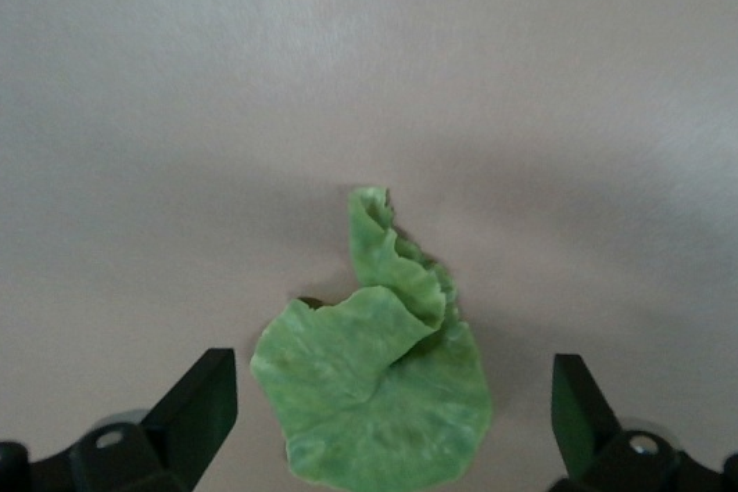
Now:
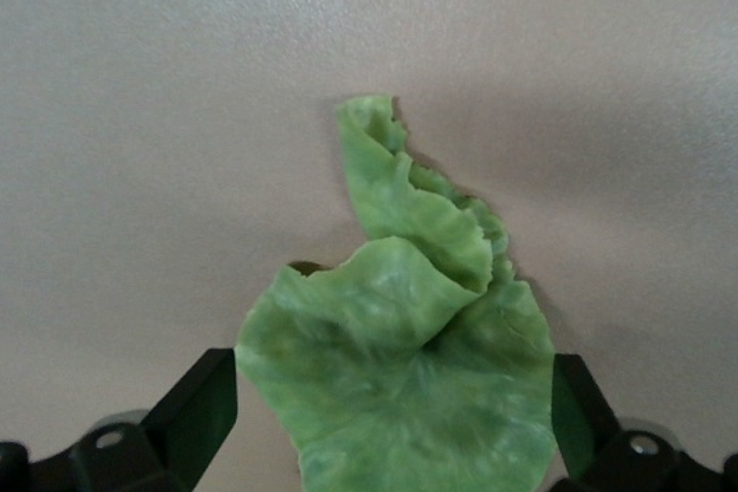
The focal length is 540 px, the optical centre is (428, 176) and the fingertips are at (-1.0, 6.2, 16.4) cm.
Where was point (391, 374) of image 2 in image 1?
[366, 383]
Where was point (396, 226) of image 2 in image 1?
[380, 278]
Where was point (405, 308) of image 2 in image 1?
[383, 336]
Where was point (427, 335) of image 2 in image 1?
[396, 356]
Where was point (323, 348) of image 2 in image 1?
[318, 361]
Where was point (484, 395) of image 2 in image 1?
[431, 402]
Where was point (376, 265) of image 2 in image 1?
[365, 305]
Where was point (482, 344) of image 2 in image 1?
[432, 365]
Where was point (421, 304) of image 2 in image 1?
[394, 334]
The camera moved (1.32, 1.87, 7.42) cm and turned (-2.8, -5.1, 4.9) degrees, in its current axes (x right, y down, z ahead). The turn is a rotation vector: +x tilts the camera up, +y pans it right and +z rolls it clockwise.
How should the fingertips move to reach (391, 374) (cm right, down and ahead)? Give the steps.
Match in image 1: (366, 383)
Lens distortion: small
Without the rotation = (366, 383) rotated by (2.8, 5.1, -4.9) degrees = (431, 355)
Parallax in x = 431 - 391 = 40 px
Pixels from centre = 431 - 428 = 3 px
Depth = (focal length × move right - pixels from centre × move ahead) / parallax = (540 × 1.32 - 3 × 7.42) / 40 = (712.8 - 22.26) / 40 = 690.54 / 40 = 17.3 cm
Right of the camera = (x - centre x) × depth / focal length = (391 - 428) × 17.3 / 540 = -1.2 cm
Down from the camera = (y - centre y) × depth / focal length = (374 - 176) × 17.3 / 540 = 6.3 cm
From the fingertips = (right, down, depth) - fingertips = (-1.2, 6.3, 17.3) - (-1.0, 6.2, 16.4) = (-0.2, 0.1, 0.9) cm
Is that point where the fingertips would close? maybe
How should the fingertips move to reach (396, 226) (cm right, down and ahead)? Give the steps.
Match in image 1: (380, 278)
Lens distortion: small
Without the rotation = (380, 278) rotated by (2.8, 5.1, -4.9) degrees = (436, 252)
Parallax in x = 436 - 396 = 40 px
Pixels from centre = 436 - 428 = 8 px
Depth = (focal length × move right - pixels from centre × move ahead) / parallax = (540 × 1.32 - 8 × 7.42) / 40 = (712.8 - 59.36) / 40 = 653.44 / 40 = 16.3 cm
Right of the camera = (x - centre x) × depth / focal length = (396 - 428) × 16.3 / 540 = -1.0 cm
Down from the camera = (y - centre y) × depth / focal length = (226 - 176) × 16.3 / 540 = 1.5 cm
From the fingertips = (right, down, depth) - fingertips = (-1.0, 1.5, 16.3) - (-1.0, 6.2, 16.4) = (0.0, -4.7, -0.1) cm
Is that point where the fingertips would close? no
